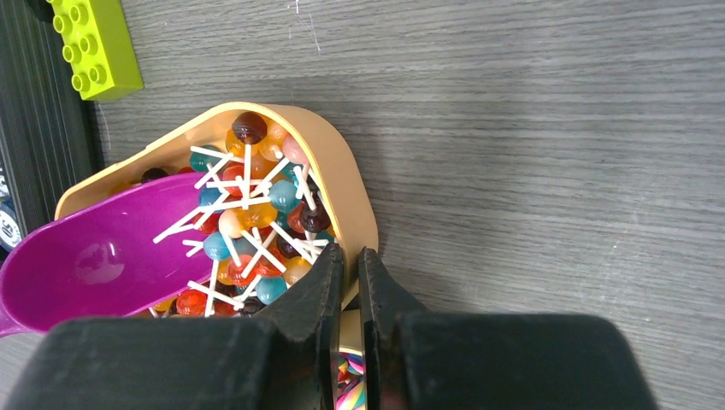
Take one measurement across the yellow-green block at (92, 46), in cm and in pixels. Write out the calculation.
True span ≈ 3.8 cm
Endpoints: (62, 55), (129, 36)
Apparent span = √((129 − 62)² + (55 − 36)²) = 70 px
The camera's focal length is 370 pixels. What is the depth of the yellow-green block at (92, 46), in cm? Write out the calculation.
Distance = focal length × true span ÷ apparent span = 370 × 3.8 ÷ 70 = 20.1 cm
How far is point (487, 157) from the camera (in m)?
0.150
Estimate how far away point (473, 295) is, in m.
0.166
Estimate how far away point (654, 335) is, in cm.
14.1
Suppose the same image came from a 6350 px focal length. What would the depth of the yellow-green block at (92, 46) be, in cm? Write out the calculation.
Distance = focal length × true span ÷ apparent span = 6350 × 3.8 ÷ 70 = 344.7 cm
